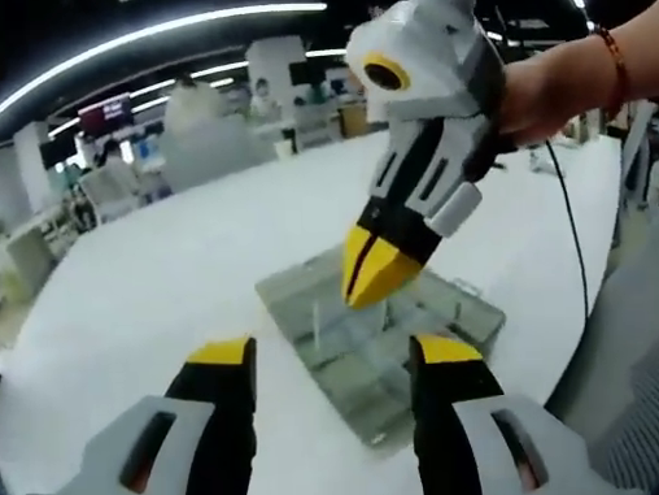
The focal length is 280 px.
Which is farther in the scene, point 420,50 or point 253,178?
point 253,178

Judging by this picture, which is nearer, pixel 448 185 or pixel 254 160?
pixel 448 185

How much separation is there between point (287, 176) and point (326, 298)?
679 mm

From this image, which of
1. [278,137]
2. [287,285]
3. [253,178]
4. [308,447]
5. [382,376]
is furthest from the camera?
[278,137]

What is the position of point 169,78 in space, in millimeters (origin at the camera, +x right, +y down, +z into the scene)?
(-2882, -2917, 3619)

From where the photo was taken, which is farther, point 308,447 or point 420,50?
point 308,447

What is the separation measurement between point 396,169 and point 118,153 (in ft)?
7.942

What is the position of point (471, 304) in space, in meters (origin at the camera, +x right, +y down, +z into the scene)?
(0.139, 0.059, 0.244)

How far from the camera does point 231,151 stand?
1.180 m

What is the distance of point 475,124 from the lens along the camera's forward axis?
11.8 centimetres

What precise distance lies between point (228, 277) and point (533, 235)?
507mm

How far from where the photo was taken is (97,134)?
6.075ft

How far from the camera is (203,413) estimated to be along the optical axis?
58 millimetres

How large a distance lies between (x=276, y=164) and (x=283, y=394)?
0.993 m

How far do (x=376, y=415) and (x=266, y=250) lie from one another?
13.79 inches

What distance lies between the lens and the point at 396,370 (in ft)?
0.796

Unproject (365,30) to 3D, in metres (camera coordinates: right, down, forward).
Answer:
(0.019, -0.112, 0.111)

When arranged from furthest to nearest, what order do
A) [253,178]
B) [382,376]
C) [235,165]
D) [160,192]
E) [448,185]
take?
[160,192] > [235,165] > [253,178] > [382,376] > [448,185]

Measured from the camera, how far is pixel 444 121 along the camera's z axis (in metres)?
0.138

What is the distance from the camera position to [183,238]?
596mm

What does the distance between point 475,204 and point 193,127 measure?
4.139 ft

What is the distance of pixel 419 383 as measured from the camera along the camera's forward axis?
0.081 meters

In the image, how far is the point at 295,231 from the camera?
53.1cm
